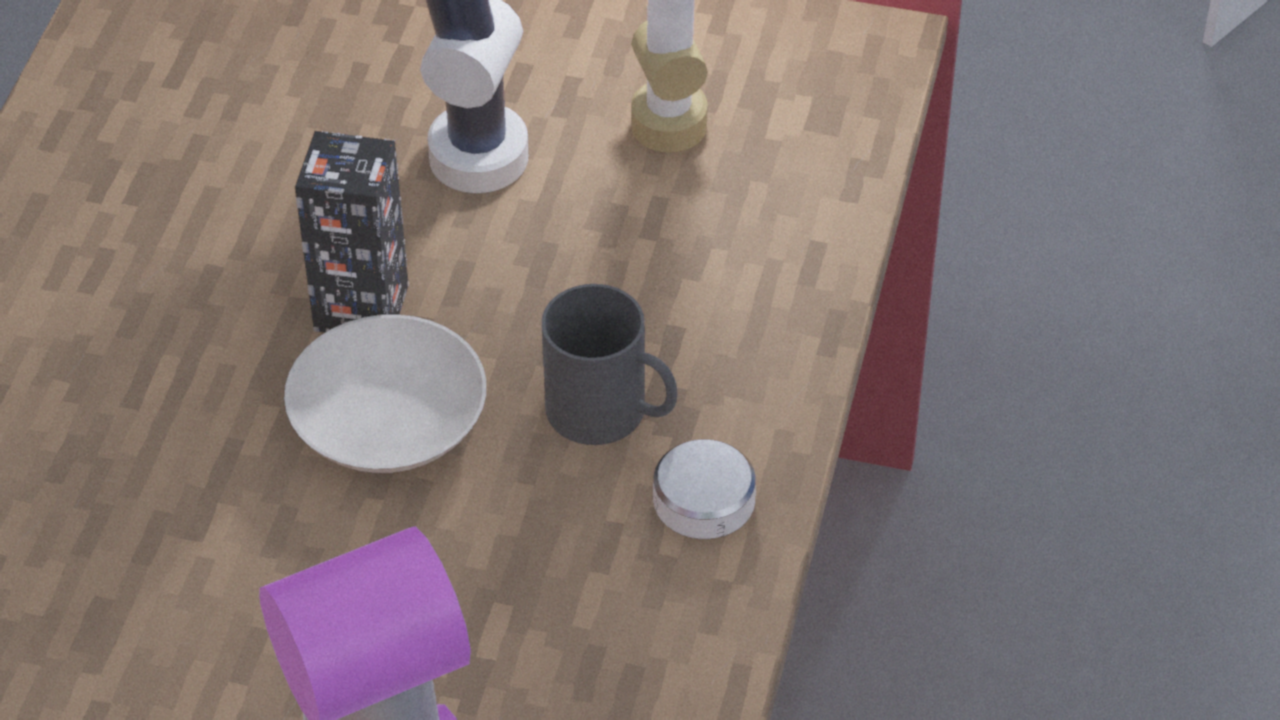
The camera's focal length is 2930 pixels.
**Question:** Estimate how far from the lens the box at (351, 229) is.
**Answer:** approximately 2.47 meters

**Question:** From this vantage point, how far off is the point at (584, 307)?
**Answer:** approximately 2.48 meters

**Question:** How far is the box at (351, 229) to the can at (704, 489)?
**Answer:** approximately 0.37 meters

